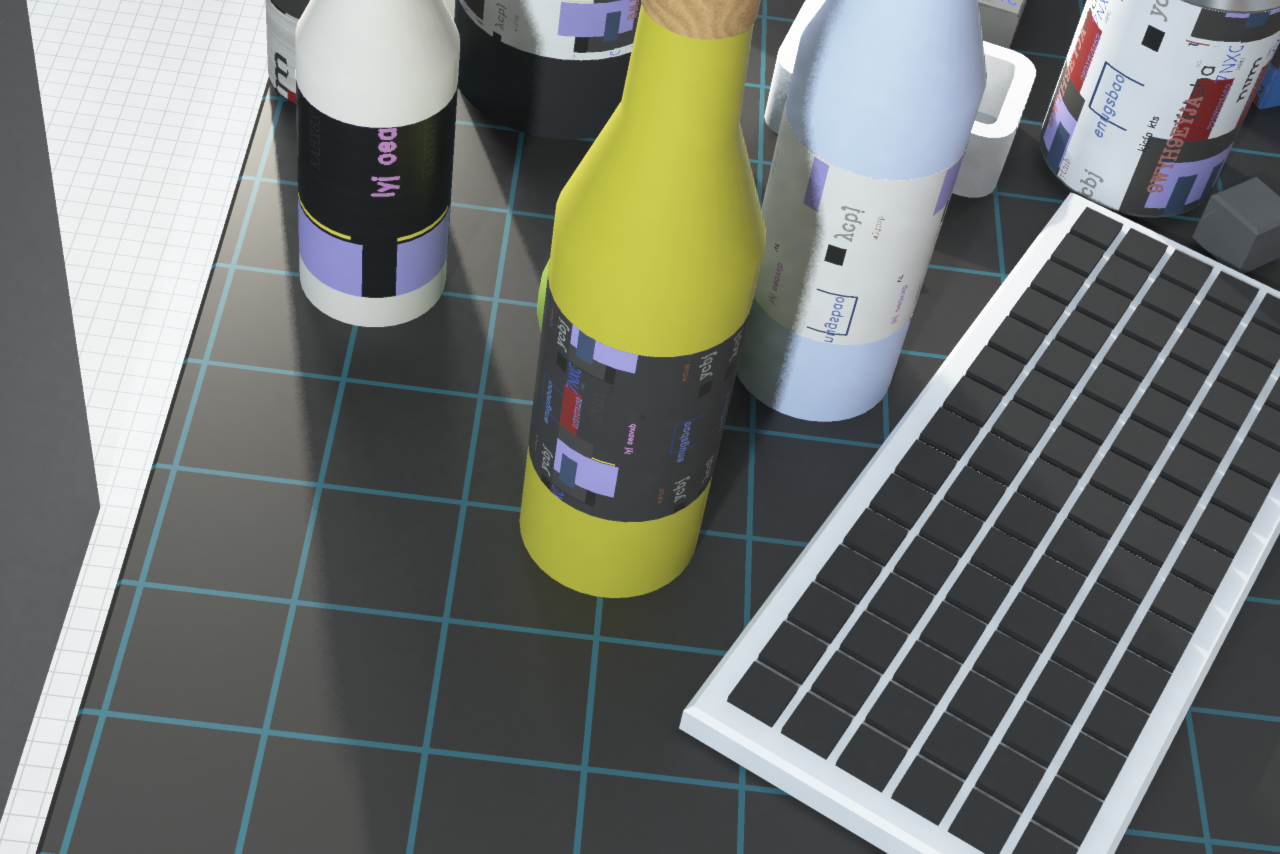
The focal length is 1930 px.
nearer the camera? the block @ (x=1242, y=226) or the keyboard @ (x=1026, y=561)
the keyboard
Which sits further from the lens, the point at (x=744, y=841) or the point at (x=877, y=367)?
the point at (x=877, y=367)
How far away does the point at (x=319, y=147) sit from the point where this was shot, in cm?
63.6 cm
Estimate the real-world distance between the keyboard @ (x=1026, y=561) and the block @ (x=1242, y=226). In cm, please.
20.0 cm
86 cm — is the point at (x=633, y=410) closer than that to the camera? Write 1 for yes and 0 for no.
1
